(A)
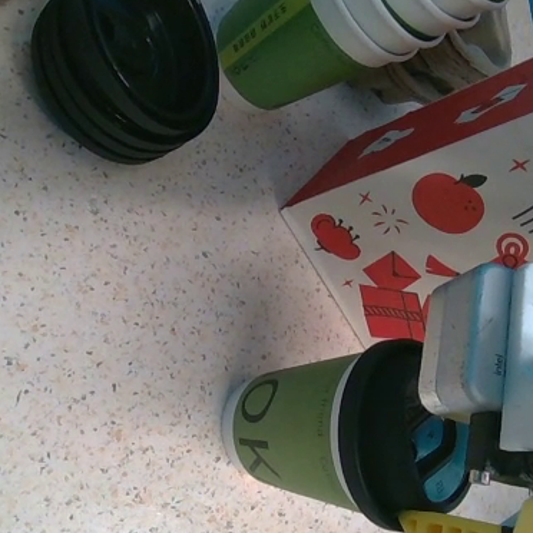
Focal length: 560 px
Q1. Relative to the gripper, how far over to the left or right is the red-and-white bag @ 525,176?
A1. 13.4 cm to the right

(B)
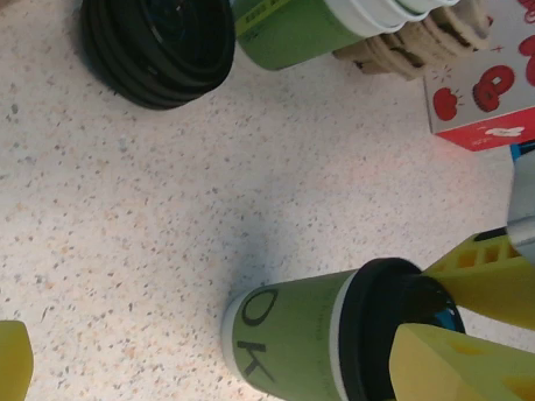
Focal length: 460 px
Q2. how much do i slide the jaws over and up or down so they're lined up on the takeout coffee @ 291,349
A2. 4.2 cm to the right, then 11.1 cm down

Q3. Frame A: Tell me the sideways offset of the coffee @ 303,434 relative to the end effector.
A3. 2.7 cm to the right

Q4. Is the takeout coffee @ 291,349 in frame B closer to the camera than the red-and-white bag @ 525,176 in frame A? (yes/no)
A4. Yes

